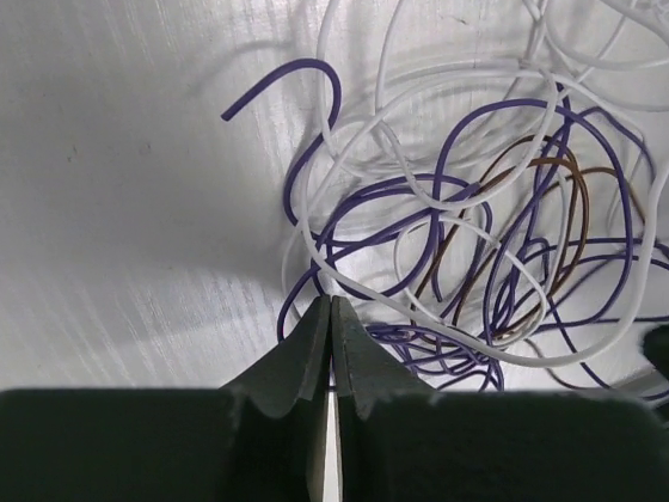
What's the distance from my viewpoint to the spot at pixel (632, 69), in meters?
About 0.145 m
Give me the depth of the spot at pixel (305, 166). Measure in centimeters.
About 12.7 cm
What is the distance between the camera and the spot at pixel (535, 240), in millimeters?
About 175 mm
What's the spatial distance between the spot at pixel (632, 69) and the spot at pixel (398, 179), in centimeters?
About 8.3 cm
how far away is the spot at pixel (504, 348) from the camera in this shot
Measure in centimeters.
About 19.6 cm
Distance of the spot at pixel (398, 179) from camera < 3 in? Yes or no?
No
